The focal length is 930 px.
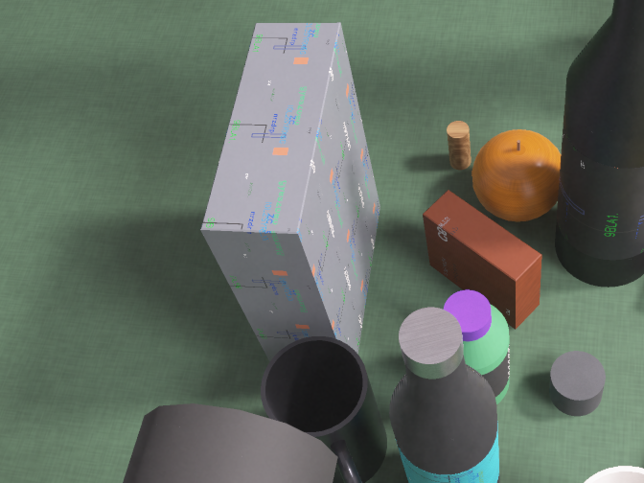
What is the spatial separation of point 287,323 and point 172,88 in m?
0.352

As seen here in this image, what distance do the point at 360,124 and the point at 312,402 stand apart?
0.202 meters

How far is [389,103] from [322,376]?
28.9cm

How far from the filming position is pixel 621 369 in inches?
25.63

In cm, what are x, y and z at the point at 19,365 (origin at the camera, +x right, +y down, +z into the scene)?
(-23.8, 9.8, 74.1)

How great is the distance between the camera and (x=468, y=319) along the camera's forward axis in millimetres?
576

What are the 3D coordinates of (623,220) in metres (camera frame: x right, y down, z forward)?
(0.201, -0.014, 0.611)

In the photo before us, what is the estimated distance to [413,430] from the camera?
1.614ft

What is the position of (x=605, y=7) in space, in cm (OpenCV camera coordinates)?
(25.9, -21.4, 83.6)

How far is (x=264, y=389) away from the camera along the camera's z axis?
57.5 cm

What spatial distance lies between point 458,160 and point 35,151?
38.9 cm

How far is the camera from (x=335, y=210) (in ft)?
1.959

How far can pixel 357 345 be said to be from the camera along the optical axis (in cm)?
69.1

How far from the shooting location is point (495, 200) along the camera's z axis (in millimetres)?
694

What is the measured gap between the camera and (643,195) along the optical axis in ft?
1.926

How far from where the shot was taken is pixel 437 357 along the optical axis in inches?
16.91
